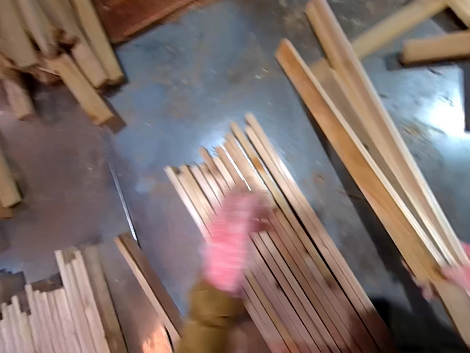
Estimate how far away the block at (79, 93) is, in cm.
43.6
